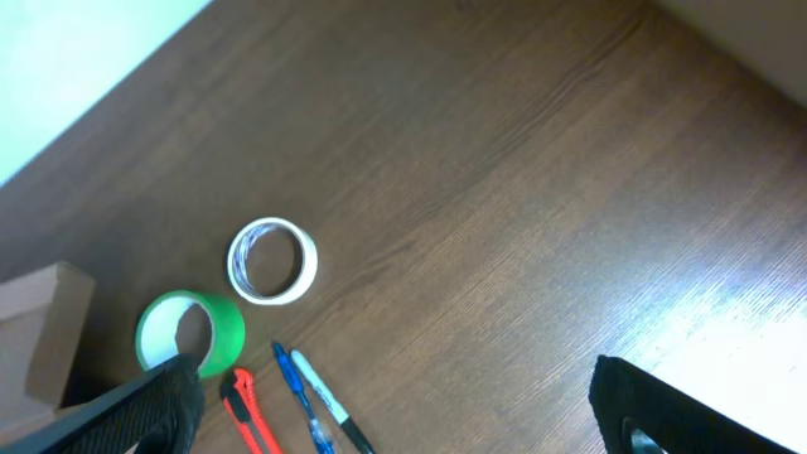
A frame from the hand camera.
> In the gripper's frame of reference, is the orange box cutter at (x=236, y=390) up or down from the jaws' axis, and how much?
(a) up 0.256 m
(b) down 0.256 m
(b)
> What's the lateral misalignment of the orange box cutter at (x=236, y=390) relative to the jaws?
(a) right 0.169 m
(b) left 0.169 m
(b)
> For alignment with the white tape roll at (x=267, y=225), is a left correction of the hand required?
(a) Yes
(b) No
(a)
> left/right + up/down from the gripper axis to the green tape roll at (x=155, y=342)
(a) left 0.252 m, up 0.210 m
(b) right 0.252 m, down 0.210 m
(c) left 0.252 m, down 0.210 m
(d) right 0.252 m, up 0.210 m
(c)
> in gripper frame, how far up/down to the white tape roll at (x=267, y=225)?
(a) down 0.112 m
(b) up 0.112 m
(a)
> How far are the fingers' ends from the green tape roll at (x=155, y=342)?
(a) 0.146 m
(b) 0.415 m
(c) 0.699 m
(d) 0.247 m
(b)
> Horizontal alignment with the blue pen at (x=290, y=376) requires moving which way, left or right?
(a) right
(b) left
(b)
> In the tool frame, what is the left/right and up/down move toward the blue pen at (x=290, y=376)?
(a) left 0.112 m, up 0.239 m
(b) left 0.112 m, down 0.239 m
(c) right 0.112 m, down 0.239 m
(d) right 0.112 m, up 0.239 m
(b)
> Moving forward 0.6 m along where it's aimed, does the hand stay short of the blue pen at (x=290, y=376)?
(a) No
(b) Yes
(a)
